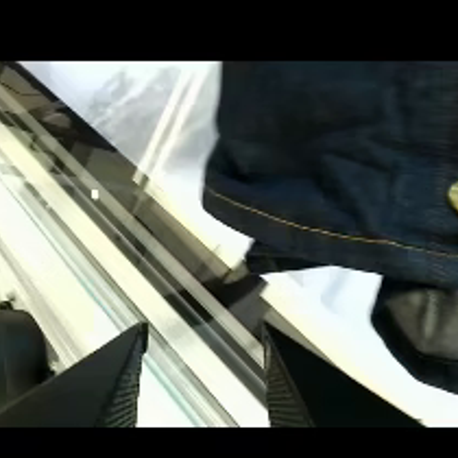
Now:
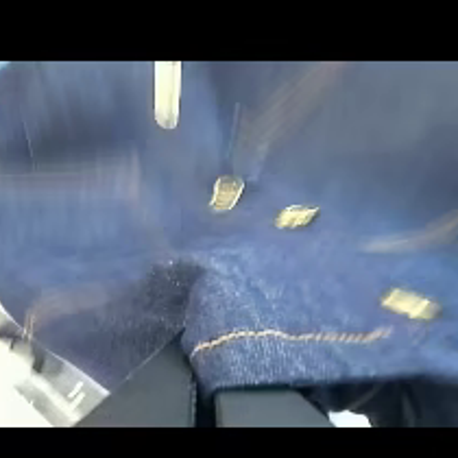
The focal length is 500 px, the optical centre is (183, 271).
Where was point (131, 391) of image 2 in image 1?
on the gripper
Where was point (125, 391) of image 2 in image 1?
on the gripper
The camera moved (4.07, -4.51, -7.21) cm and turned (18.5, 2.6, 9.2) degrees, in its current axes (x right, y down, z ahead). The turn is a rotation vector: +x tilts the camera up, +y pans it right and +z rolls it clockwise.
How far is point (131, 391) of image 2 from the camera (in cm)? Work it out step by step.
Same point in image 1: it moves with the camera, so can't triangulate
Depth by eye ≈ 11.4 cm
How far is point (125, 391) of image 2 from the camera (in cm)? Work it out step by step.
Same point in image 1: it moves with the camera, so can't triangulate
Depth by eye ≈ 11.4 cm
